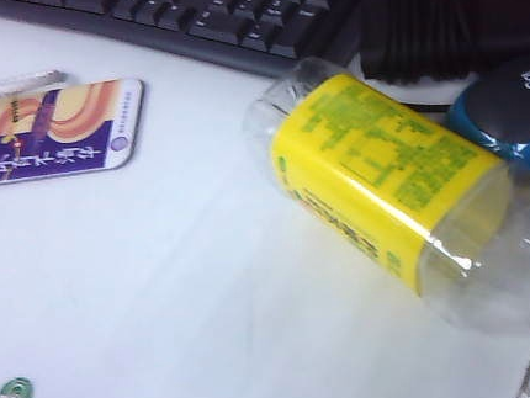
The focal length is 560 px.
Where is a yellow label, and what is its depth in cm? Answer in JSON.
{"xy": [379, 170], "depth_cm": 21.5}
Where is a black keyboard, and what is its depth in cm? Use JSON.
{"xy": [250, 1], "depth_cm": 32.8}
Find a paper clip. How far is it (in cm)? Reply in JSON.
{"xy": [529, 394], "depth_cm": 21.8}
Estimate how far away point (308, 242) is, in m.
0.273
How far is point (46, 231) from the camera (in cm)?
30.9
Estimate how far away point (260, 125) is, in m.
0.247
